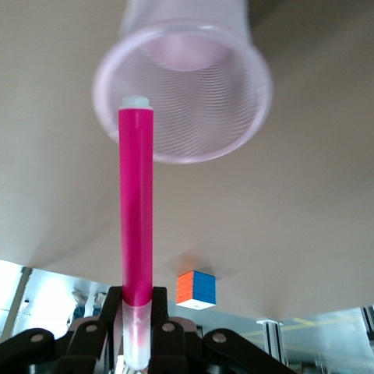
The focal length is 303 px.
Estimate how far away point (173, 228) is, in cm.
48.1
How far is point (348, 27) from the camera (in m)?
0.208
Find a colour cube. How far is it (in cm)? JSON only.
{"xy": [197, 287], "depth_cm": 60.9}
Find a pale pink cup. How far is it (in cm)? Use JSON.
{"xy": [216, 118], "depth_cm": 20.2}
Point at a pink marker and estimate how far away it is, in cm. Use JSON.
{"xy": [136, 202], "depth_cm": 13.0}
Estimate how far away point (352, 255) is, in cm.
51.7
